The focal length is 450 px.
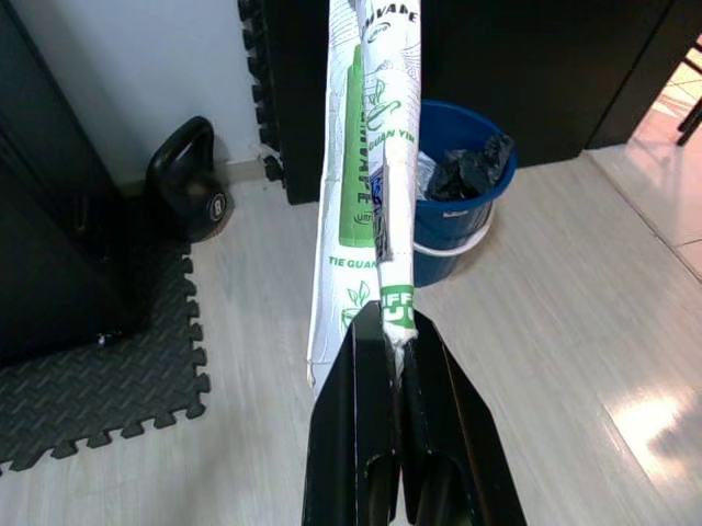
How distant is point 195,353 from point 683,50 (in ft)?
4.064

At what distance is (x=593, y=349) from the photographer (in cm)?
86.5

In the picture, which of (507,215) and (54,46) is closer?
(54,46)

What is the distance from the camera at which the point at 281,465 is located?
2.410ft

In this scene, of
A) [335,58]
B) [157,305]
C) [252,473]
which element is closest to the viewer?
[335,58]

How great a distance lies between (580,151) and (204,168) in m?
0.949

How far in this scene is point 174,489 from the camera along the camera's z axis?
0.716 meters

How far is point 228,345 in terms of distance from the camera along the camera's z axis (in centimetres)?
85.9

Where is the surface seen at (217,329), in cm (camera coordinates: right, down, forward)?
(-26.7, 13.7, 88.0)

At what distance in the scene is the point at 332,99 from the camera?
154 mm

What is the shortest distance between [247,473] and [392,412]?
2.477ft

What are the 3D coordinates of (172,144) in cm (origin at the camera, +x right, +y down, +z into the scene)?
(-33.7, -21.7, 83.0)

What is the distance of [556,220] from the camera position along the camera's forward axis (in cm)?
105.4

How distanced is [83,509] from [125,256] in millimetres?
451

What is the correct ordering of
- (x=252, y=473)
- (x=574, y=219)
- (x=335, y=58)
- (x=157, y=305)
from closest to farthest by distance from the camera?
(x=335, y=58) < (x=252, y=473) < (x=157, y=305) < (x=574, y=219)

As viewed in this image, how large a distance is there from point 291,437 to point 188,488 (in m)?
0.179

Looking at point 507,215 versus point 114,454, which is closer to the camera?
point 114,454

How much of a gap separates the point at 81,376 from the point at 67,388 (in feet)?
0.093

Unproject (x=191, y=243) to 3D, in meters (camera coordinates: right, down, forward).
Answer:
(-0.359, -0.036, 0.989)

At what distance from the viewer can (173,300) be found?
0.897 m

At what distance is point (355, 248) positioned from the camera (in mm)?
125

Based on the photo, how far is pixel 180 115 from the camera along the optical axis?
0.929 m

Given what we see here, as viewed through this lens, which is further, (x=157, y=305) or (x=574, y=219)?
(x=574, y=219)
